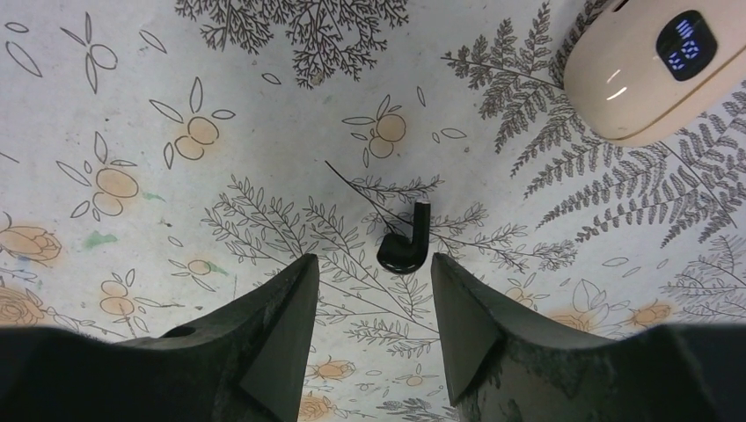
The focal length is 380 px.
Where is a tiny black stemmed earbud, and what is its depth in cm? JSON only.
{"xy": [404, 243], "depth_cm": 15.1}
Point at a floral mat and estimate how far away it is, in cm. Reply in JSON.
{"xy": [132, 105], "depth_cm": 11.5}
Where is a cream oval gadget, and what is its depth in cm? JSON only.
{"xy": [652, 70], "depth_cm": 10.3}
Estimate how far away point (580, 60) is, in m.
0.110
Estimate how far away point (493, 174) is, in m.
0.143
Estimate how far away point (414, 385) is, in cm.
21.5
